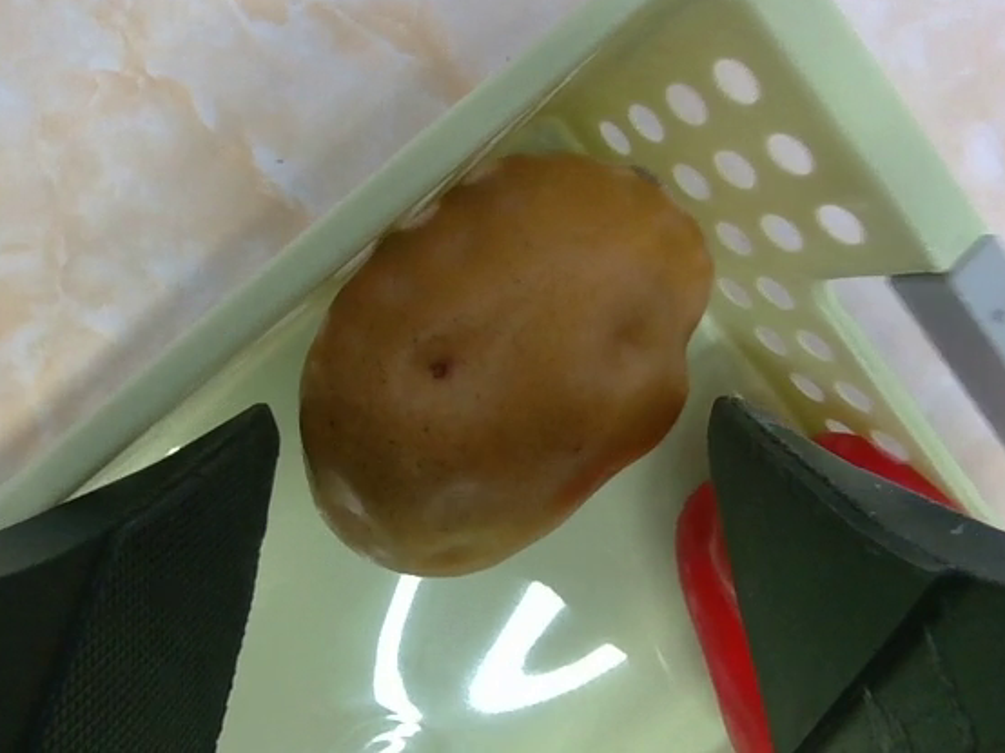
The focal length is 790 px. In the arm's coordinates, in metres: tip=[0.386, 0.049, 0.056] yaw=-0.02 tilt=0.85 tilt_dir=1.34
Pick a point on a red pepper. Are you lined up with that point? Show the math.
Red pepper: at (701, 536)
Spot straight below the gripper: (497, 419)
Offset right in the image ~ 0.056 m
Offset up in the image ~ -0.034 m
Image right, in the arm's axes = (cos(yaw), sin(yaw)) = (cos(-0.02), sin(-0.02)) = (1.000, -0.020)
Image up, in the arm's axes = (-sin(yaw), cos(yaw)) = (0.020, 1.000)
Move = offset right * image right + offset up * image up = 0.056 * (1.000, -0.020) + (-0.034) * (0.020, 1.000) = (0.055, -0.035) m
Target = tip + move = (0.386, 0.049) + (0.055, -0.035) = (0.441, 0.014) m
Distance to move = sqrt(0.055**2 + (-0.035)**2) = 0.065 m
Lined up (within 0.02 m)? 0.065 >= 0.02, so no
